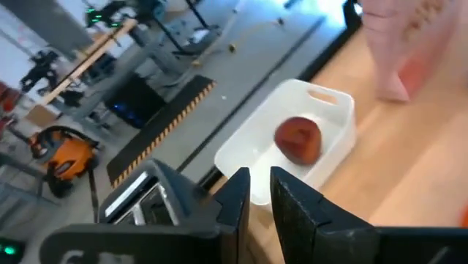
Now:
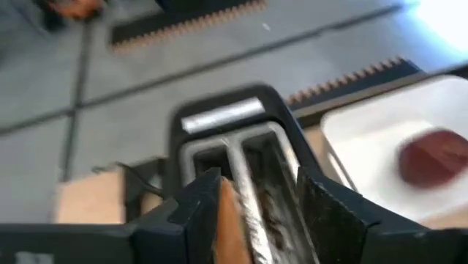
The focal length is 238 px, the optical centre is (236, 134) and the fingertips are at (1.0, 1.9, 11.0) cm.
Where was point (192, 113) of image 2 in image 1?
[112, 201]
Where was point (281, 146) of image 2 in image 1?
[161, 195]
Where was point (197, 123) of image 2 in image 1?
[112, 207]
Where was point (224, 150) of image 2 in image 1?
[129, 215]
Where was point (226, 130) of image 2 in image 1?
[131, 201]
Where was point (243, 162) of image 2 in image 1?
[138, 217]
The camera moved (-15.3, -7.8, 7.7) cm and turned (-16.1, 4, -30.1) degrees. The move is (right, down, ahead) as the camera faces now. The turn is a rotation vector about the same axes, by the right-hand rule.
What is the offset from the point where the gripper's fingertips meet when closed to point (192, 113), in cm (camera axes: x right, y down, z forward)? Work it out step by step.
Same point in image 1: (112, 201)
Lens distortion: small
With the camera's turn undone = (112, 201) rotated by (16.1, -4, 30.1) degrees = (90, 59)
Parallax in x = 90 − 192 = -102 px
Pixels from centre = 90 − 236 = -146 px
Depth = (focal length × move right − pixels from centre × move ahead) ÷ parallax = (238 × (-15.3) − (-146) × 7.7) ÷ (-102) = (-3641.4 − (-1124.2)) ÷ (-102) = -2517.2 ÷ (-102) = 24.7 cm
Right of the camera = (x − centre x) × depth ÷ focal length = (192 − 236) × 24.7 ÷ 238 = -4.6 cm
Down from the camera = (y − centre y) × depth ÷ focal length = (113 − 134) × 24.7 ÷ 238 = -2.2 cm
From the fingertips = (right, down, depth) − fingertips = (-4.6, -2.2, 24.7) − (1.0, 1.9, 11.0) = (-5.6, -4.1, 13.7) cm
Between the fingers? no
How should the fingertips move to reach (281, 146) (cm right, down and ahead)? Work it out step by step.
Same point in image 1: (161, 195)
Lens distortion: small
With the camera's turn undone = (161, 195) rotated by (16.1, -4, 30.1) degrees = (140, 80)
Parallax in x = 140 − 281 = -141 px
Pixels from centre = 140 − 236 = -96 px
Depth = (focal length × move right − pixels from centre × move ahead) ÷ parallax = (238 × (-15.3) − (-96) × 7.7) ÷ (-141) = (-3641.4 − (-739.2)) ÷ (-141) = -2902.2 ÷ (-141) = 20.6 cm
Right of the camera = (x − centre x) × depth ÷ focal length = (281 − 236) × 20.6 ÷ 238 = 3.9 cm
Down from the camera = (y − centre y) × depth ÷ focal length = (146 − 134) × 20.6 ÷ 238 = 1.0 cm
From the fingertips = (right, down, depth) − fingertips = (3.9, 1.0, 20.6) − (1.0, 1.9, 11.0) = (2.9, -0.9, 9.6) cm
Between the fingers? no
